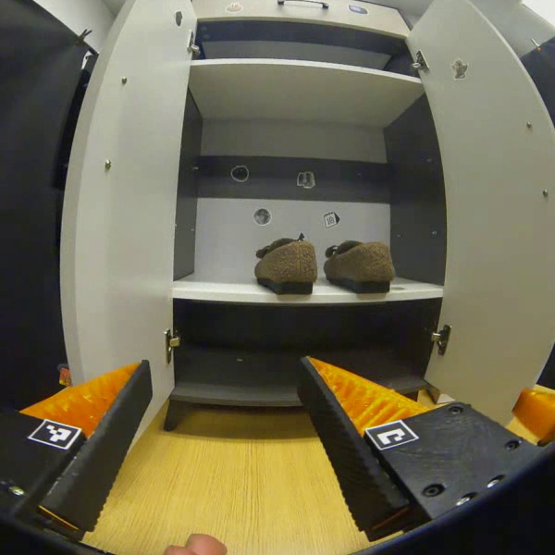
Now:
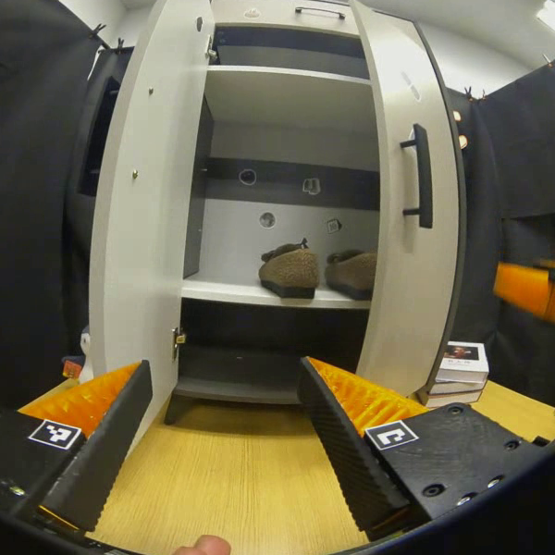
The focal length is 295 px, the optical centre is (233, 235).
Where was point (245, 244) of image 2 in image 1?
[240, 242]
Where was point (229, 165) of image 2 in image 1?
[221, 162]
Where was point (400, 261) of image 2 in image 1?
moved
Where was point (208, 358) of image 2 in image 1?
[207, 361]
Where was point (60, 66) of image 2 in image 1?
[47, 72]
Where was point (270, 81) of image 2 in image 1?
[255, 73]
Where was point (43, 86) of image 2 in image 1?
[31, 92]
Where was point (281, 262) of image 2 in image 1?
[276, 256]
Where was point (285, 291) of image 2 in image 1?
[281, 288]
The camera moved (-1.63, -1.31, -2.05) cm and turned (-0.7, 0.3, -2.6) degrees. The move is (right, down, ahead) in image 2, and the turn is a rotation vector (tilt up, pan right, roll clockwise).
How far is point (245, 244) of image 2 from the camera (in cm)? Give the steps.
Same point in image 1: (240, 242)
Lens distortion: small
Without the rotation = (240, 242) rotated by (0.7, -0.3, 2.6) degrees = (238, 239)
Parallax in x = 238 - 245 = -7 px, too small to triangulate
Estimated depth ≈ 71.9 cm
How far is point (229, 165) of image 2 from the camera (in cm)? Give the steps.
Same point in image 1: (221, 162)
Lens distortion: too large to triangulate
Estimated depth ≈ 70.7 cm
